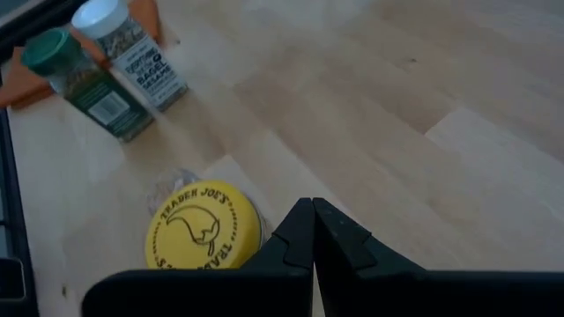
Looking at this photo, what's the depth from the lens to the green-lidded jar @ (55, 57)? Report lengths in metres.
Looks like 0.221 metres.

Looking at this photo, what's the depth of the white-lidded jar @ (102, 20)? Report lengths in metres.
Looks like 0.235 metres.

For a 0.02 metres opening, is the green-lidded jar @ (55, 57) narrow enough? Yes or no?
No

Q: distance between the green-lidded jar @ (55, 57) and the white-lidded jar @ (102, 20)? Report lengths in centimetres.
About 4.7 centimetres apart.

